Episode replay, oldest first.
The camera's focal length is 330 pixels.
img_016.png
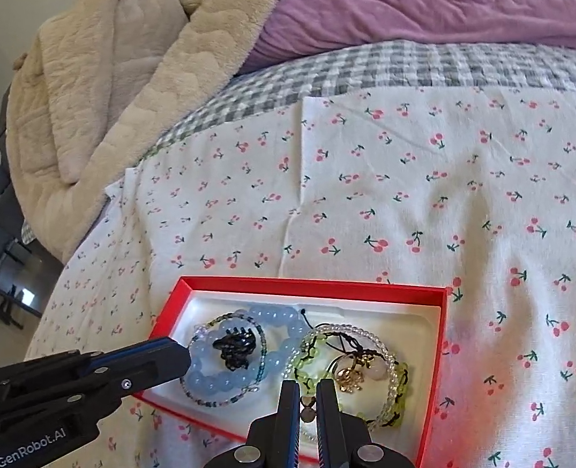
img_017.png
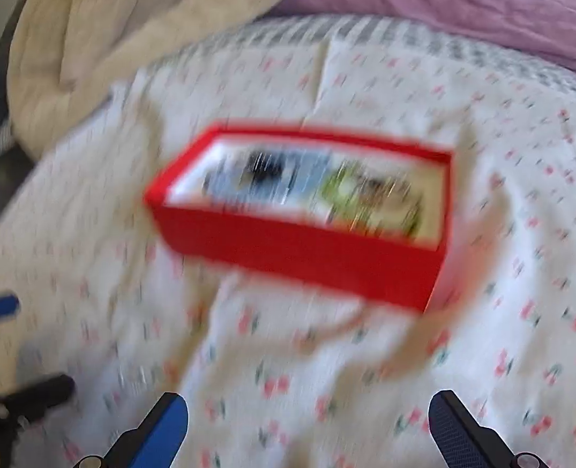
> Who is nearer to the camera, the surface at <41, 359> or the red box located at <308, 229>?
The red box located at <308, 229>.
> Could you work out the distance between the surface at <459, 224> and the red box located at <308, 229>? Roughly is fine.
12 centimeters.
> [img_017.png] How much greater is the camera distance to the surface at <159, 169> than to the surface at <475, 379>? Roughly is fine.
15 centimeters.
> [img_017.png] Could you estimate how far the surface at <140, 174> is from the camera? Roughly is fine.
31 centimeters.
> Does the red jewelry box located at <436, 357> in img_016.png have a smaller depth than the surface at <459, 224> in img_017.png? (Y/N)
Y.
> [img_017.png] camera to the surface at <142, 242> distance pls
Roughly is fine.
24 centimeters.
